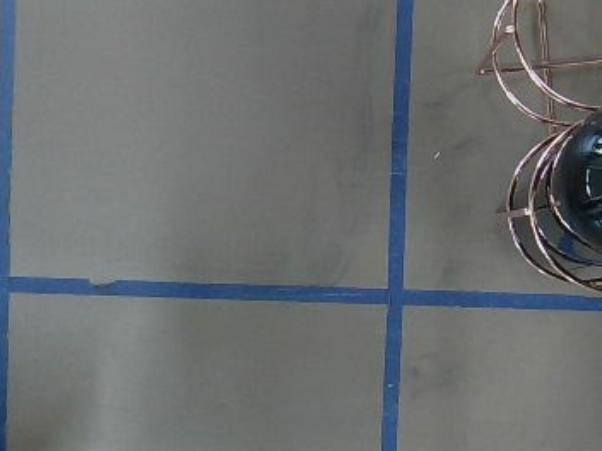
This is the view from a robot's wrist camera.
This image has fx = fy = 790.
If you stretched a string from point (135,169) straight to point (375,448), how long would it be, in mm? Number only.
229
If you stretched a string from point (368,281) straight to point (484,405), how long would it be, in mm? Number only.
108
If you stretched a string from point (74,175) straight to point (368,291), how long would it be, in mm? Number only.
196
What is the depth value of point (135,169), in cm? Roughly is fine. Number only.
50
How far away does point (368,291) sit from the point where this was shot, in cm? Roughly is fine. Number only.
49
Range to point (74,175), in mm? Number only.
507
